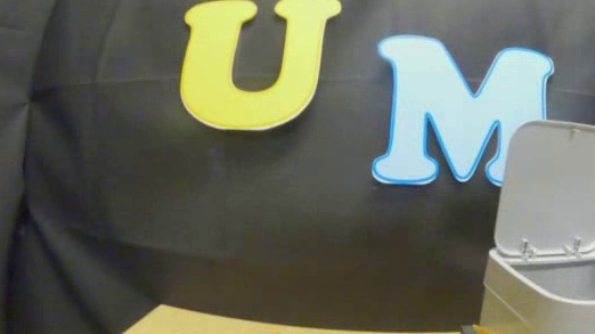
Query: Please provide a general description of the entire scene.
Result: A dark cloth backdrop fills most of the view, with a yellow letter U and a light-blue letter M displayed on it. At the lower right stands a grey container with its lid raised. Part of a tan surface is visible along the bottom edge.
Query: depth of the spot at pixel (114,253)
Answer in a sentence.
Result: That's 83.5 cm.
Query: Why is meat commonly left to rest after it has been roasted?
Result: Resting helps the meat retain its juices when it is carved.
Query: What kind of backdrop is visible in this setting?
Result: The backdrop is a dark, slightly wrinkled cloth.
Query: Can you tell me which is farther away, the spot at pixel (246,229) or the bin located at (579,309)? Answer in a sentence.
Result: The spot at pixel (246,229) is more distant.
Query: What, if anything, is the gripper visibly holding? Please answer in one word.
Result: Nothing
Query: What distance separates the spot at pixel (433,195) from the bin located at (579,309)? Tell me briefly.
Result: ~49.0 cm
